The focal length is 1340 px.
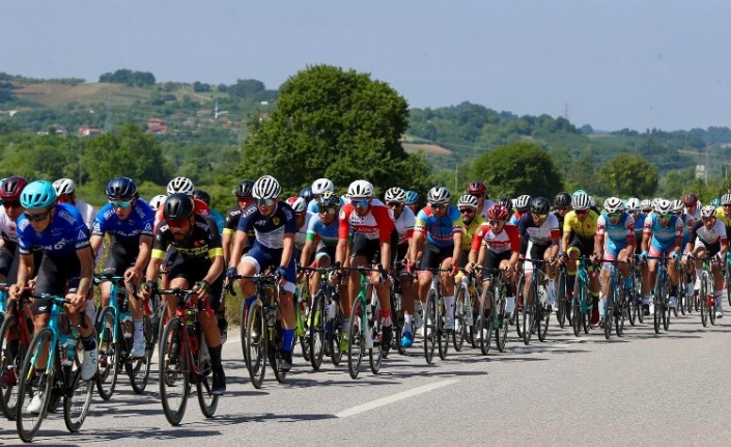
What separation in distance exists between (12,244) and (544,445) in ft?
17.8

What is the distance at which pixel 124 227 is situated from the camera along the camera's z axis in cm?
1255

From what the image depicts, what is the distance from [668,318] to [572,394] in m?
8.85

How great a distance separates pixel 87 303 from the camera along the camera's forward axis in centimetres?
1035

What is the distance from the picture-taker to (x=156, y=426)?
32.4 ft

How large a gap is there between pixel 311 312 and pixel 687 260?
10456mm

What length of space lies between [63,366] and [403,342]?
681cm

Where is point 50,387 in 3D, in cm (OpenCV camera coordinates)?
(-215, 112, 912)

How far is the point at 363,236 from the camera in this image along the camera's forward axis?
49.8 ft

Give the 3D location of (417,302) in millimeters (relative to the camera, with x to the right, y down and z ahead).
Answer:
(618, 940, 15984)

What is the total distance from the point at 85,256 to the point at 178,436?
1.44m

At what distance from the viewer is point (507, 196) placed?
22.5m

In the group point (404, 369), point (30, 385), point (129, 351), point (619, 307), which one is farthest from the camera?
point (619, 307)

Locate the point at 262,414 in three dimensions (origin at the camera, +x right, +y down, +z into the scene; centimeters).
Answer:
(-81, 151, 1062)

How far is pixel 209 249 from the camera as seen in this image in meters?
10.3

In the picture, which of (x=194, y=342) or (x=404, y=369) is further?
(x=404, y=369)

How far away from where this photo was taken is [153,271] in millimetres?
10523

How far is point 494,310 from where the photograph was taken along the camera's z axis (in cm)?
1622

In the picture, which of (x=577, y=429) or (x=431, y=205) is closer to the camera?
(x=577, y=429)

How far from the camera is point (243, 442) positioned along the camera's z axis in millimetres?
9141

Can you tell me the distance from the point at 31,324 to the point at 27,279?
60cm

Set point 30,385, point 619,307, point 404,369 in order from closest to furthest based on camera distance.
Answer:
point 30,385, point 404,369, point 619,307

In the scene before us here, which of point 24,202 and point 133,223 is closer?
point 24,202
